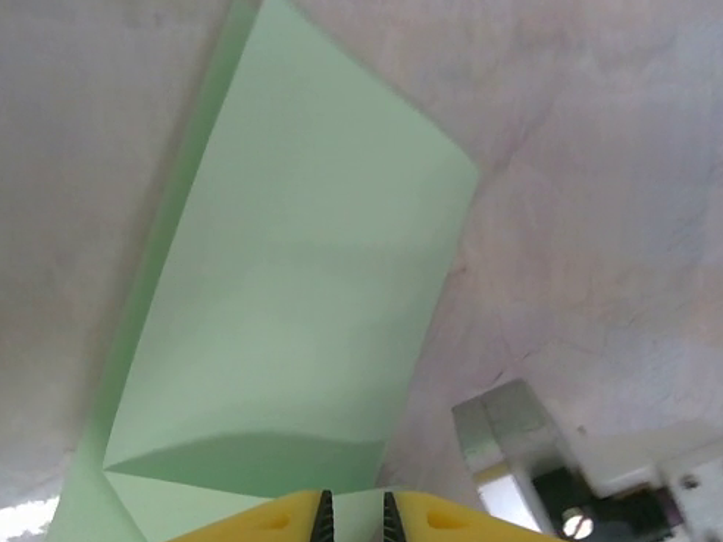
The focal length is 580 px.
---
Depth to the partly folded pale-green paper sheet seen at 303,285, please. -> 15.0 cm.
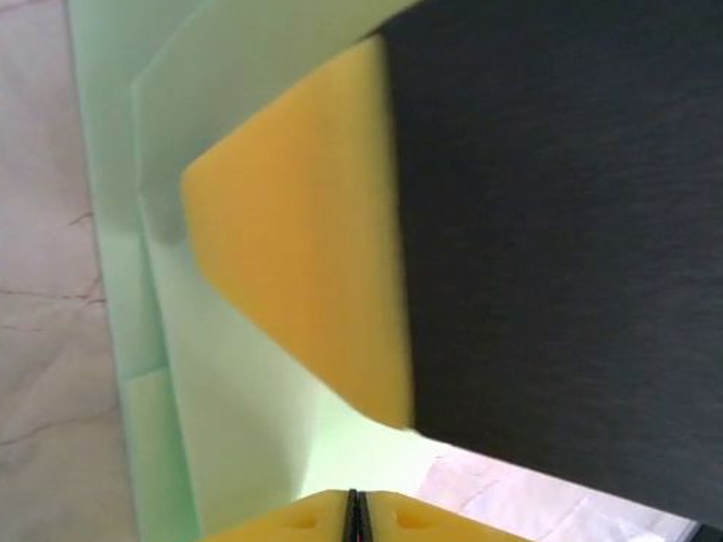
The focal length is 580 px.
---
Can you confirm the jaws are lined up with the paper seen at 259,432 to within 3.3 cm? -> Yes.
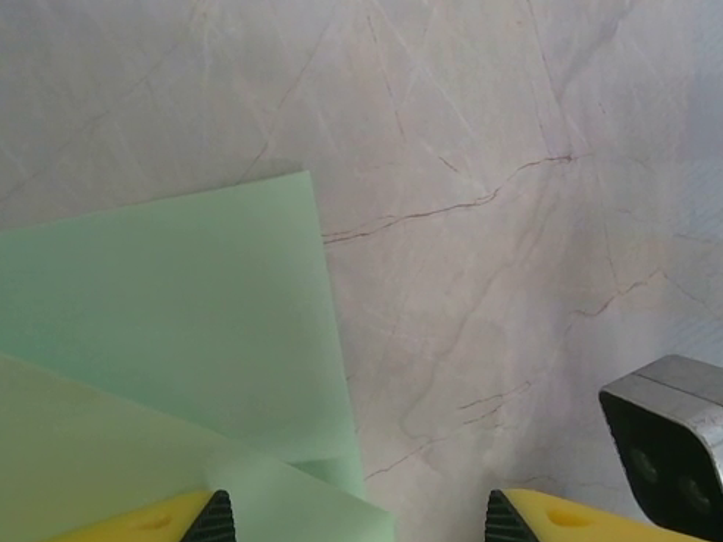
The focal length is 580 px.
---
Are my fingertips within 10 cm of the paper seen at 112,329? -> Yes.
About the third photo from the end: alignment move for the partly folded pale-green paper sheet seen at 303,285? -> Left: 1.3 cm / up: 1.0 cm.
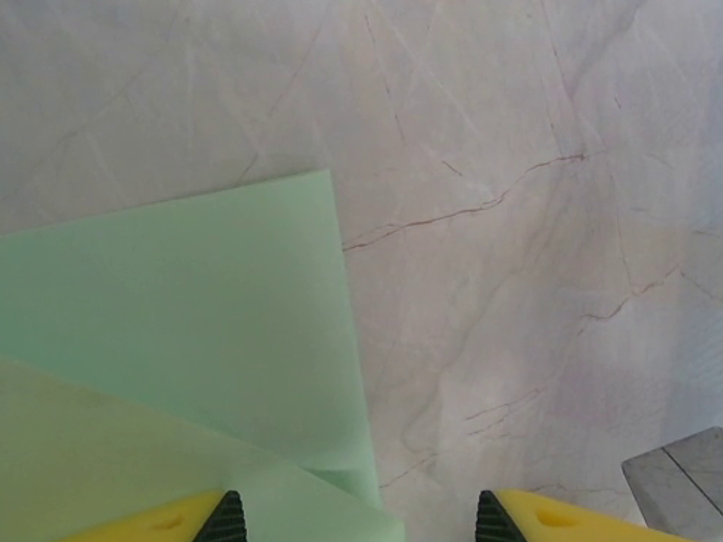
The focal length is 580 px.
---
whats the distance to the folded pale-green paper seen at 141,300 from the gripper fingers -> 4.8 cm.
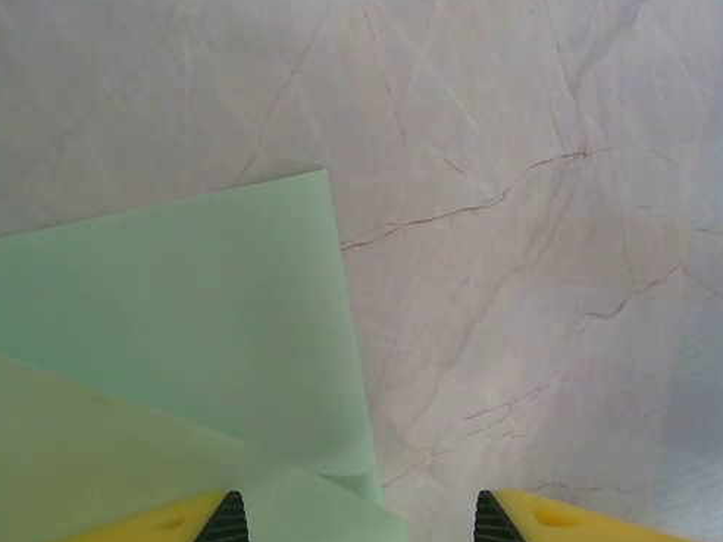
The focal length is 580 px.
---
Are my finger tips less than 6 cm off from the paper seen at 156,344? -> Yes.
